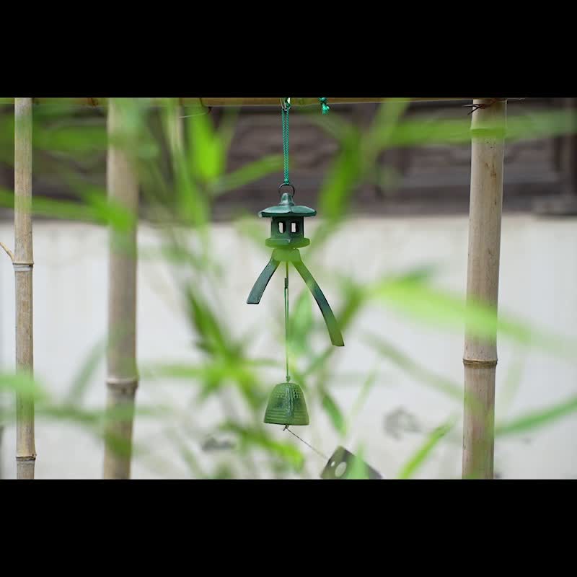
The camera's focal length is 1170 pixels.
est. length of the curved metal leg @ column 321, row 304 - 0.10 metres.
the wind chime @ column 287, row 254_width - 0.09 metres.
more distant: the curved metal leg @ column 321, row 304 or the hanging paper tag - The hanging paper tag.
